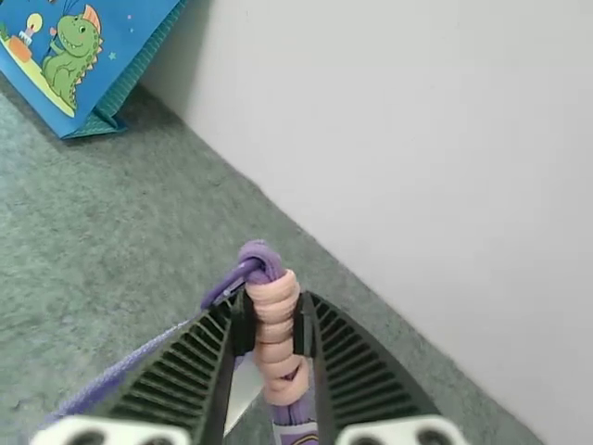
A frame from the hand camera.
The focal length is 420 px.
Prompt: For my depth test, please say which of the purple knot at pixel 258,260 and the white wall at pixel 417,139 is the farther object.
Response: the white wall

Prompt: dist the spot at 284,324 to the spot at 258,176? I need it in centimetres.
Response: 43.2cm

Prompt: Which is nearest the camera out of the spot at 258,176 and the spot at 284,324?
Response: the spot at 284,324

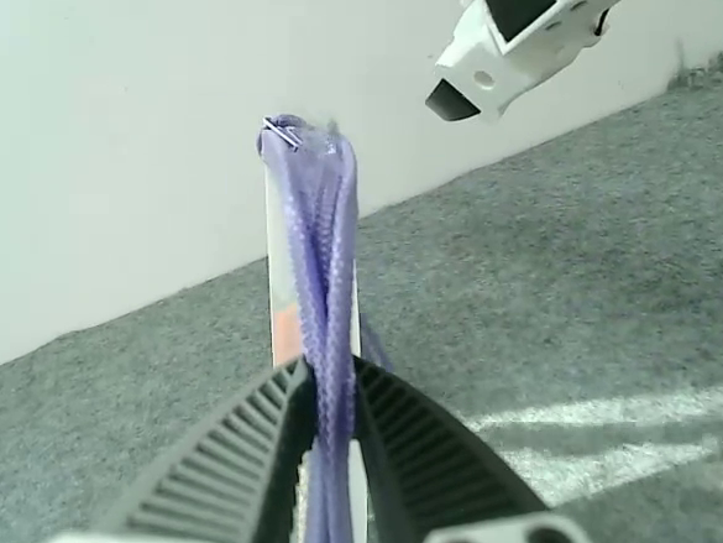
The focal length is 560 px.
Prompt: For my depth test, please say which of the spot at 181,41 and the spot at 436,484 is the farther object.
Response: the spot at 181,41

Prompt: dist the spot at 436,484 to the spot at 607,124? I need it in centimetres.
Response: 61.5cm

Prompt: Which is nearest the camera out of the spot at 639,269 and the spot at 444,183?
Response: the spot at 639,269

